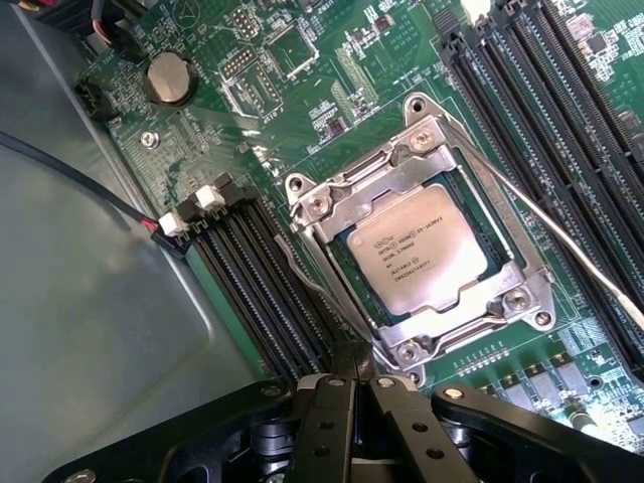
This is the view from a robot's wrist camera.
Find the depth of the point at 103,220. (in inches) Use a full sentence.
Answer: From the viewpoint of this photo, the point at 103,220 is 6.0 inches away.
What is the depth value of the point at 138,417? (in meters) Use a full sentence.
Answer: Seen from the camera, the point at 138,417 lies at a depth of 0.122 meters.
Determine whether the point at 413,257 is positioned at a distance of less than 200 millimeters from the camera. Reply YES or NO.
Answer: YES
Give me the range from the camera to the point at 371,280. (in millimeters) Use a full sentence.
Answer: Relative to the camera, the point at 371,280 sits at a depth of 156 millimeters.
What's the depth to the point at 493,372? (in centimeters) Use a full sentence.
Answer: The point at 493,372 lies at roughly 15.8 centimeters from the camera.
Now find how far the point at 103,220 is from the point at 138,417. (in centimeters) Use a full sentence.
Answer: The estimated distance from the point at 103,220 to the point at 138,417 is 7.5 centimeters.
